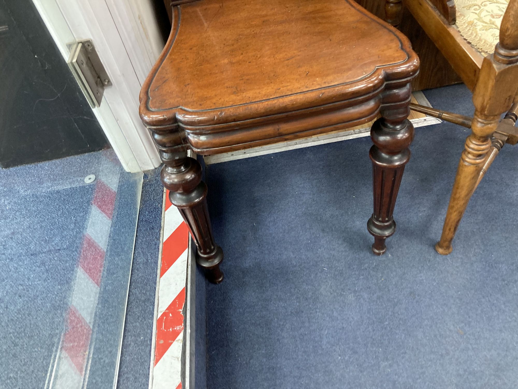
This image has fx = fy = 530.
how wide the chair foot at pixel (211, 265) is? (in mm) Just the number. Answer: 42
